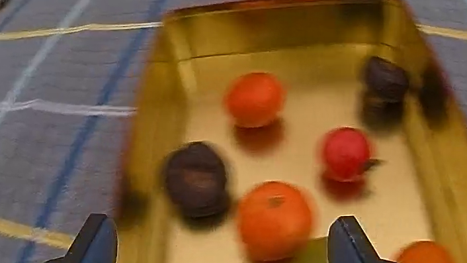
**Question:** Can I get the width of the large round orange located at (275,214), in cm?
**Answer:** About 3.8 cm, judging by the image.

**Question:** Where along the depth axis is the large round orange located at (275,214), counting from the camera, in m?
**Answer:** 0.190 m, roughly.

